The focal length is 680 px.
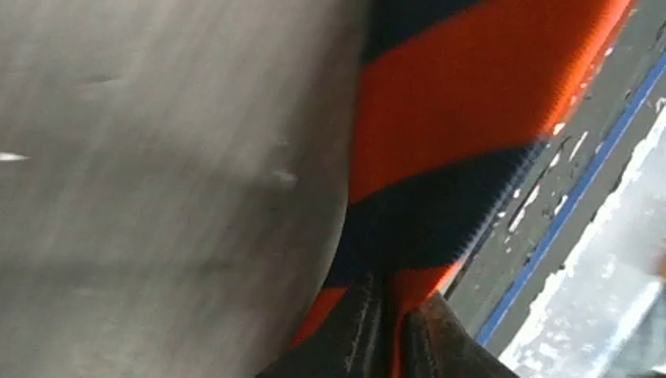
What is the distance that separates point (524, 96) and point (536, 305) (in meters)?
0.241

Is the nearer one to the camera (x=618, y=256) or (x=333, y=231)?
(x=333, y=231)

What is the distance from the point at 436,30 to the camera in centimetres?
12.0

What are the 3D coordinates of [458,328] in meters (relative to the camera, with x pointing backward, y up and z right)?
(-0.106, -0.022, 0.020)

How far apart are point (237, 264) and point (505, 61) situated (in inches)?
2.64

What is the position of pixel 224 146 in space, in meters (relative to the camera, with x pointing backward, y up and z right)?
(-0.120, 0.007, -0.018)

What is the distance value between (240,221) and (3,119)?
0.173ft

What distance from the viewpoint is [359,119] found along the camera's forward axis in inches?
5.34

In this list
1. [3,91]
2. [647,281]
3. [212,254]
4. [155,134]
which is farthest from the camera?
[647,281]

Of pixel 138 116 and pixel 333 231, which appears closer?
pixel 138 116

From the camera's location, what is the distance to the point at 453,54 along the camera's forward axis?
0.119 m

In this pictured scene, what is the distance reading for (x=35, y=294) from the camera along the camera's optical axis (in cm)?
10.8

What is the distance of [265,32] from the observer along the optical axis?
112 millimetres

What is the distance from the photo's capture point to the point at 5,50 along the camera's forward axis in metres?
0.085

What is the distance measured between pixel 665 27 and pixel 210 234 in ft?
0.698

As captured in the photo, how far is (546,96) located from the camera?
0.372 feet

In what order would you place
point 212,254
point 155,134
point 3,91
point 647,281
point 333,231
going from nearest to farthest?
point 3,91 → point 155,134 → point 212,254 → point 333,231 → point 647,281

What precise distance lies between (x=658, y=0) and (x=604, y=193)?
0.350ft

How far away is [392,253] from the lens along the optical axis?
0.137 metres

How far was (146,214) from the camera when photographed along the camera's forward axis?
11.6 cm

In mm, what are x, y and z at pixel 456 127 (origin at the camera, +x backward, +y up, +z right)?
(-123, 11, 23)

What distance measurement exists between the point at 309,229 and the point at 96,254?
5.3 centimetres

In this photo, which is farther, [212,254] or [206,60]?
[212,254]
